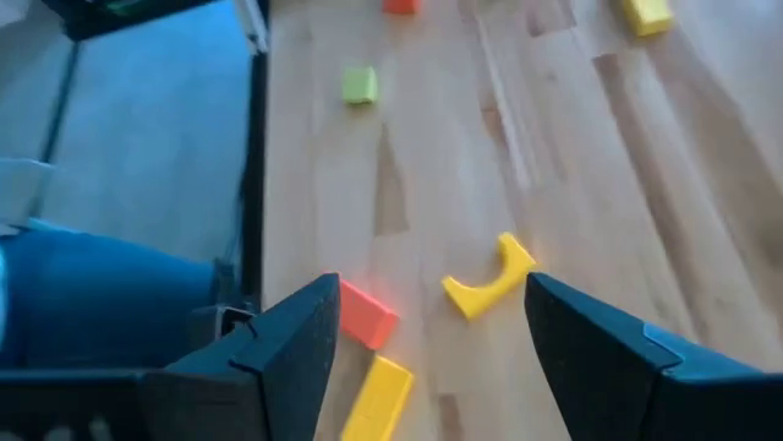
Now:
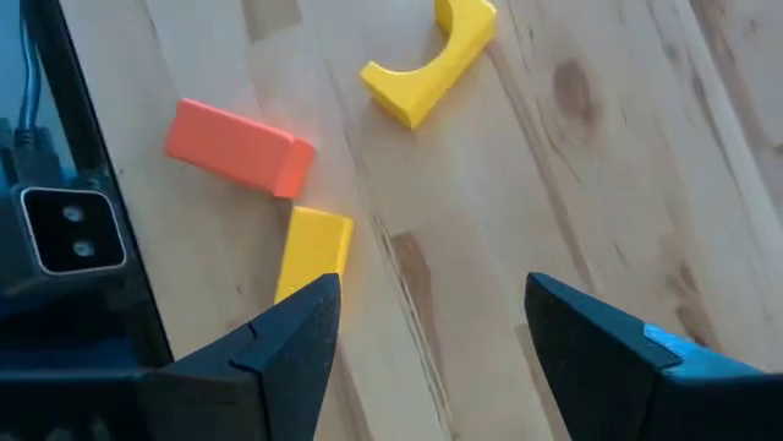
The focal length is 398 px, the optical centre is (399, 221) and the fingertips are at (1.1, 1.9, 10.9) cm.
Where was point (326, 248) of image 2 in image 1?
[391, 391]
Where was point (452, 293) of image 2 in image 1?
out of view
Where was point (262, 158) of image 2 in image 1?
[366, 322]
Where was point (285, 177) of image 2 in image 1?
[378, 336]
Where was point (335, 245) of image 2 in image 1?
[398, 391]
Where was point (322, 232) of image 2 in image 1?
[391, 379]
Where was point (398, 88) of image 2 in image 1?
[463, 297]
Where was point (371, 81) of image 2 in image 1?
[447, 288]
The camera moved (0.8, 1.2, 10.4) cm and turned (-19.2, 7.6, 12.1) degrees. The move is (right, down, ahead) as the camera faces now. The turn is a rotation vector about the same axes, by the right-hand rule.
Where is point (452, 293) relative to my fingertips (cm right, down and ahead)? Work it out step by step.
Same point in image 1: out of view, so can't triangulate
Depth by eye ~ 20.1 cm
Right of the camera = (x - centre x) * depth / focal length = (452 - 399) * 20.1 / 398 = 2.7 cm
Down from the camera = (y - centre y) * depth / focal length = (293 - 221) * 20.1 / 398 = 3.6 cm
From the fingertips = (right, down, depth) - fingertips = (2.7, 3.6, 20.1) - (1.1, 1.9, 10.9) = (1.6, 1.7, 9.2) cm
Would the fingertips close on that exact spot? no
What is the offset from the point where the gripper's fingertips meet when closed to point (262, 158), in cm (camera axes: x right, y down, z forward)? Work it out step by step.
Same point in image 1: (366, 322)
Lens distortion: small
Corrected for the turn = (366, 322) rotated by (19.2, -7.6, -12.1) degrees = (321, 198)
Shift in x = 321 - 262 = 59 px
Pixels from centre = 321 - 399 = -78 px
Depth = (focal length * move right - pixels from centre * move ahead) / shift = (398 * 0.8 - (-78) * 10.4) / 59 = (318.4 - (-811.2)) / 59 = 1129.6 / 59 = 19.1 cm
Right of the camera = (x - centre x) * depth / focal length = (262 - 399) * 19.1 / 398 = -6.6 cm
Down from the camera = (y - centre y) * depth / focal length = (158 - 221) * 19.1 / 398 = -3.0 cm
From the fingertips = (right, down, depth) - fingertips = (-6.6, -3.0, 19.1) - (1.1, 1.9, 10.9) = (-7.7, -4.9, 8.2) cm
Would the fingertips close on that exact spot? no
